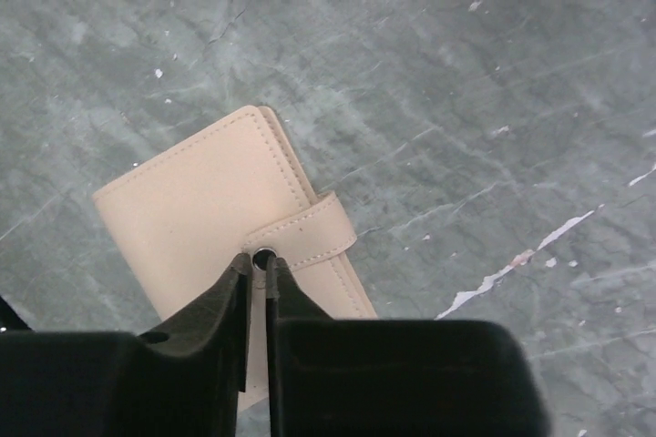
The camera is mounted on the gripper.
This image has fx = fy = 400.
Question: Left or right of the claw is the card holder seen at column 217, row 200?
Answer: Left.

